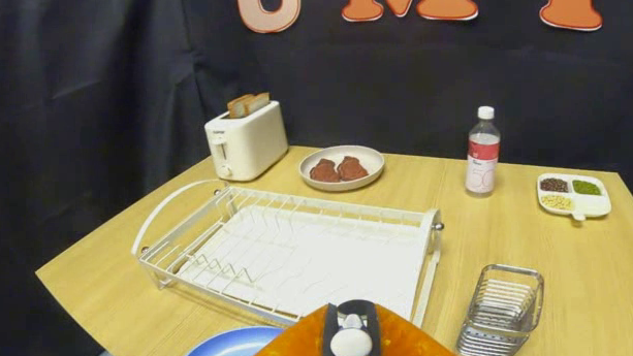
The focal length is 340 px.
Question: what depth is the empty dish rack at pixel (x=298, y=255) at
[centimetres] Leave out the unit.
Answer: 51.4

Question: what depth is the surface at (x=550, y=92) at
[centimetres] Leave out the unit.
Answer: 61.0

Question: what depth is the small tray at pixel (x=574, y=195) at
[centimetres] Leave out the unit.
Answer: 50.3

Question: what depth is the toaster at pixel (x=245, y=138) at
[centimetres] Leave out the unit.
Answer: 73.4

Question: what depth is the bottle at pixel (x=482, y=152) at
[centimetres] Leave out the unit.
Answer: 54.8

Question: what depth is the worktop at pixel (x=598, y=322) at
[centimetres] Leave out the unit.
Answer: 27.0

